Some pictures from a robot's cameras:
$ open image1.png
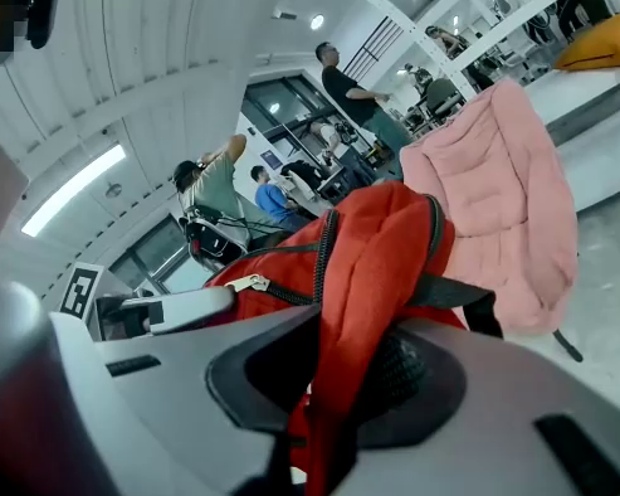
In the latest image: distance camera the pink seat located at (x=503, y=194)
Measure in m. 0.46 metres
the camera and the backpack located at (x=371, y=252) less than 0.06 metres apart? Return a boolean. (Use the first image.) False
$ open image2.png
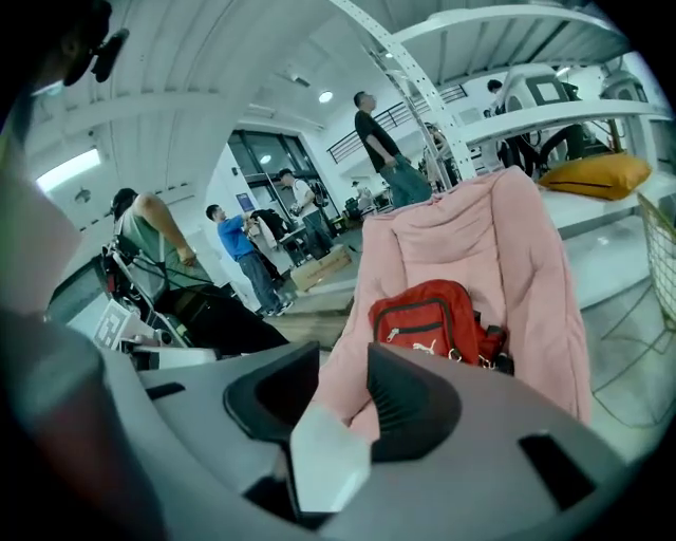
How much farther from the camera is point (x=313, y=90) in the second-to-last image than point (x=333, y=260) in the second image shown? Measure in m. 2.88 metres
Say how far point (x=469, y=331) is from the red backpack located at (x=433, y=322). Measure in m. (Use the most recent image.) 0.09 metres
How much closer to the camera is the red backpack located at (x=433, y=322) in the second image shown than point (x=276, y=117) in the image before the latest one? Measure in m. 3.96 metres
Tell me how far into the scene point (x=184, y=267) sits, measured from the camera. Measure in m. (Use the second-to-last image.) 3.02 metres
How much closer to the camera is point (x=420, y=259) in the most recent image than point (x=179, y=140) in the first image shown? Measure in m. 1.58 metres
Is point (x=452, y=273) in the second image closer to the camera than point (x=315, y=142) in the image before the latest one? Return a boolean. True
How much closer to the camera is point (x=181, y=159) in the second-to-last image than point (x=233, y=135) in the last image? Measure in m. 0.69 metres
